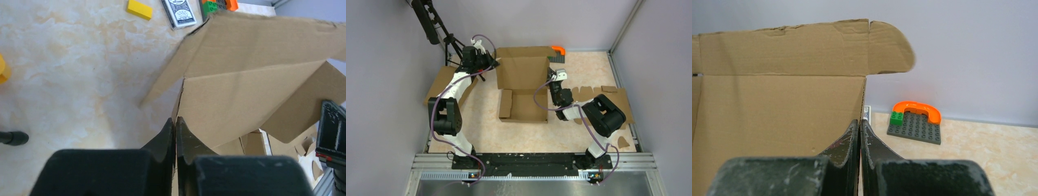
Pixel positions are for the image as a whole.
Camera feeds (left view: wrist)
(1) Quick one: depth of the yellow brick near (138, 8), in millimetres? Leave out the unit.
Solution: 355
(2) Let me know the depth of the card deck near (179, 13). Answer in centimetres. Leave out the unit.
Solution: 40.2
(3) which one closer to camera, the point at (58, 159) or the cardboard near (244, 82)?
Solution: point at (58, 159)
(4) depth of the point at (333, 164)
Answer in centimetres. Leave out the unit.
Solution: 27.2
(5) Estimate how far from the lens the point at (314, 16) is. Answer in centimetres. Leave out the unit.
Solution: 65.0
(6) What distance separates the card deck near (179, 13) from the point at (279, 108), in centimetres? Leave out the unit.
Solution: 29.1
